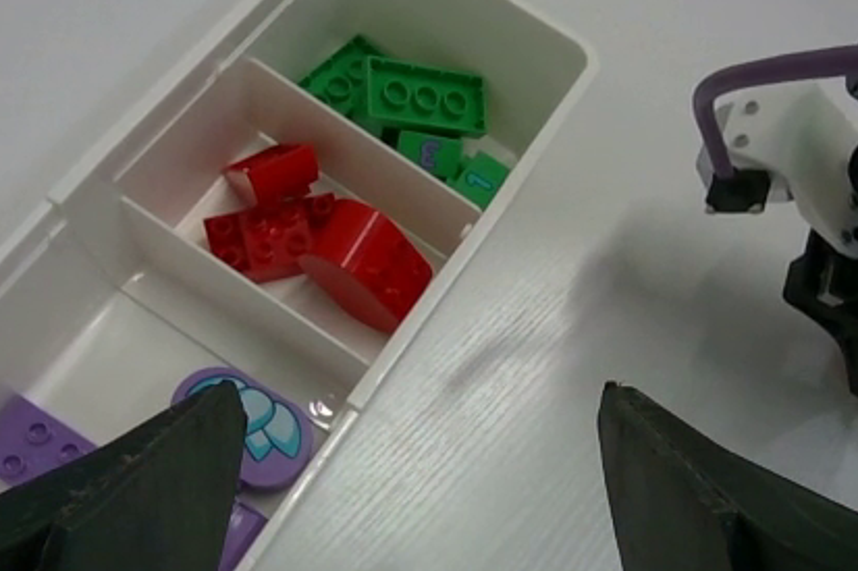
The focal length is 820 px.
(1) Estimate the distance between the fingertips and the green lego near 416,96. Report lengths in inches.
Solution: 10.9 inches
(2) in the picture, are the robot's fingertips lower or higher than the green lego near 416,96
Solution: Lower
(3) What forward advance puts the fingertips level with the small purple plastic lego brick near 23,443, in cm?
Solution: 9.3 centimeters
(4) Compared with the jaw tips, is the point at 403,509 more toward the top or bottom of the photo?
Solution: Bottom
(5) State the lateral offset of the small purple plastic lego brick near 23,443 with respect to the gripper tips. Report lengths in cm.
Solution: Left 17.3 centimeters
